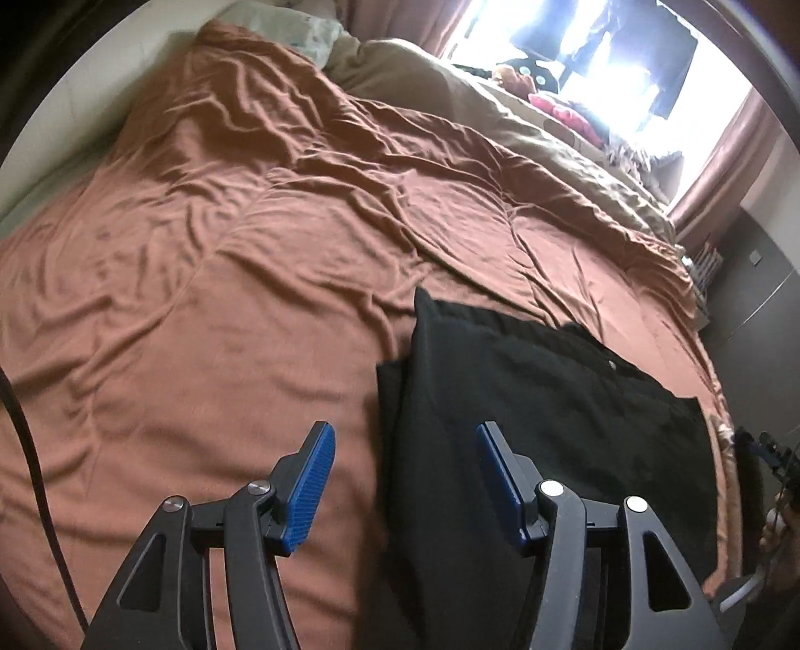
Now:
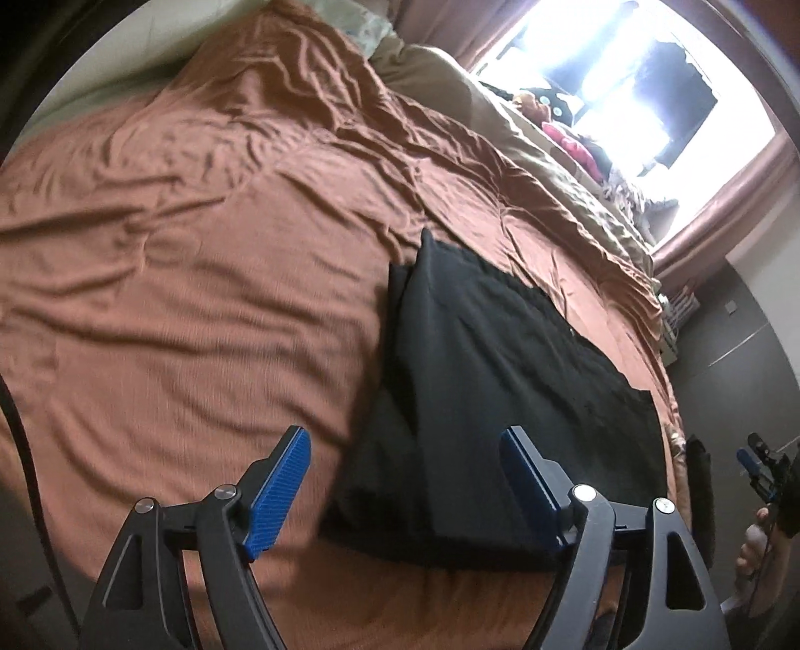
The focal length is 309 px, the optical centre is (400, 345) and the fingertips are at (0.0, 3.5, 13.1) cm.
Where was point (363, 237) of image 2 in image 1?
[340, 322]
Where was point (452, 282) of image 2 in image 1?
[462, 370]
